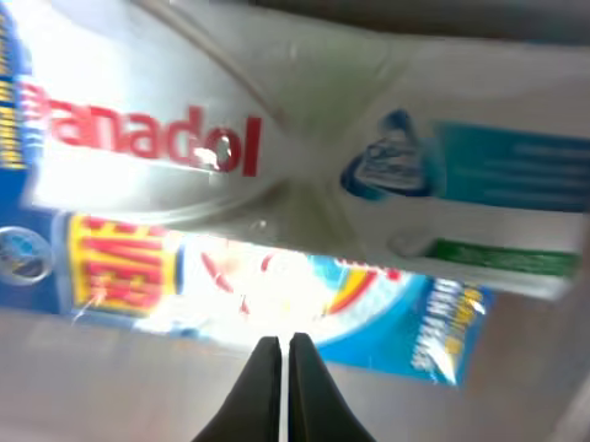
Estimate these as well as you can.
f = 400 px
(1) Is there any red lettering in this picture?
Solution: Yes, there is.
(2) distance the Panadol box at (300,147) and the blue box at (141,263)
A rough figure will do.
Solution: Roughly 8 cm.
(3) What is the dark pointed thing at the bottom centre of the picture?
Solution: The gripper's tips
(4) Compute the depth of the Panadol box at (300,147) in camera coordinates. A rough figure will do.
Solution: It's roughly 8 cm from the lens.
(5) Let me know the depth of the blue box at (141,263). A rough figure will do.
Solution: About 13 cm from the camera.
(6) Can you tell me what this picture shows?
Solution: A blurry close-up shows two colourful printed packages lying on a greyish surface, with dark gripper tips at the bottom edge.
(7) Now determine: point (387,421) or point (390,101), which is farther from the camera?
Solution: It's point (387,421).
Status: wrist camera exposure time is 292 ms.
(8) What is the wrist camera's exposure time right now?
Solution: The wrist camera's exposure time is 292 ms.
